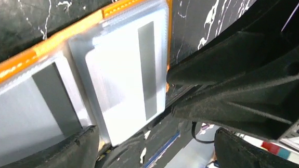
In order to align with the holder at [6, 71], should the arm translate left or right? Left
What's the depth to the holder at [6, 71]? 9.2 centimetres
